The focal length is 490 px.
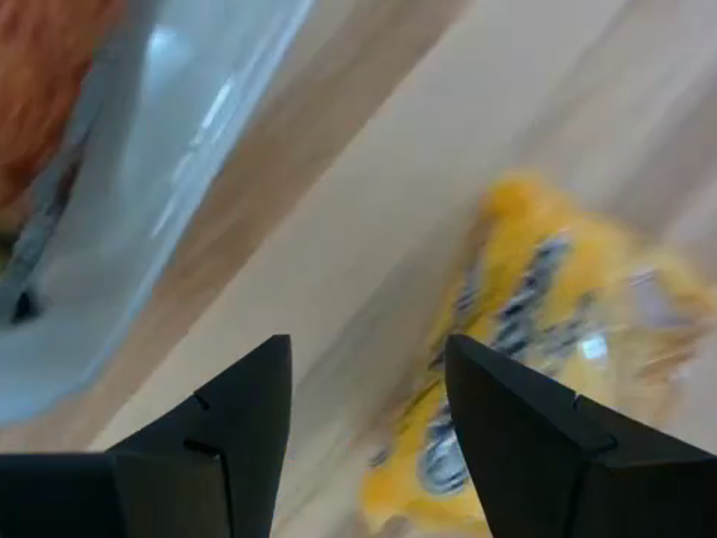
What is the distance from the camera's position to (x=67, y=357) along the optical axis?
0.501 feet

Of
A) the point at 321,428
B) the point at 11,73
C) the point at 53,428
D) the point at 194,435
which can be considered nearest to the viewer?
the point at 194,435

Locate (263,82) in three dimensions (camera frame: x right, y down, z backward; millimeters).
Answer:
(-31, -60, -155)

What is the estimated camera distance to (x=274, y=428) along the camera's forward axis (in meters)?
0.083

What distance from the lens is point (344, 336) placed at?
182mm

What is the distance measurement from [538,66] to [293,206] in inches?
4.11

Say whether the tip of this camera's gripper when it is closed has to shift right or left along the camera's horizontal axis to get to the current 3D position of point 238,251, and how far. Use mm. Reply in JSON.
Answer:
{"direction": "left", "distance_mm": 44}

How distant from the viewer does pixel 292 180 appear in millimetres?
164

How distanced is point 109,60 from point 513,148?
5.52 inches

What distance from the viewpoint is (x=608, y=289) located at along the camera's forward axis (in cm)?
17.6

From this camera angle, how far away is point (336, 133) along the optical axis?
0.543 ft

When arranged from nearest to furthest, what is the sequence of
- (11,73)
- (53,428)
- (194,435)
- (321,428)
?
(194,435), (11,73), (53,428), (321,428)

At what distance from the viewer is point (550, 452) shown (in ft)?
0.219

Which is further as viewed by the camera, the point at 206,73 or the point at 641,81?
the point at 641,81

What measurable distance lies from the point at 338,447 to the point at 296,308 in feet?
0.200

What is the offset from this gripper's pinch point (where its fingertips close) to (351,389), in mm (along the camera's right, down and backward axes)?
(-5, 27, -78)

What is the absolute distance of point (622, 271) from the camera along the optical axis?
18.0cm

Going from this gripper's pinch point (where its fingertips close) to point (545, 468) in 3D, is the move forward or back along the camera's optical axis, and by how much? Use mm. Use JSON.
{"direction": "back", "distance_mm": 42}

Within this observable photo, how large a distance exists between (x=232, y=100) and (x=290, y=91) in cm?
1.9

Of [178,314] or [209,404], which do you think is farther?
[178,314]

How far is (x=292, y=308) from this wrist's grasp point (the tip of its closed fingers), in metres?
0.070

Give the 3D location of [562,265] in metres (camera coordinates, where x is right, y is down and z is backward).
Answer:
(0.068, -0.001, -0.168)

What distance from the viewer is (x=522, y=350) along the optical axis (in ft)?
0.545

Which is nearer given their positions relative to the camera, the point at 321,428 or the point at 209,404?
the point at 209,404

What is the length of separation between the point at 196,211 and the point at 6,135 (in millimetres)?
57

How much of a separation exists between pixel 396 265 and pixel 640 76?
12.2 cm

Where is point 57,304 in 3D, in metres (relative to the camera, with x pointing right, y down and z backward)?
(-0.095, 0.011, -0.145)
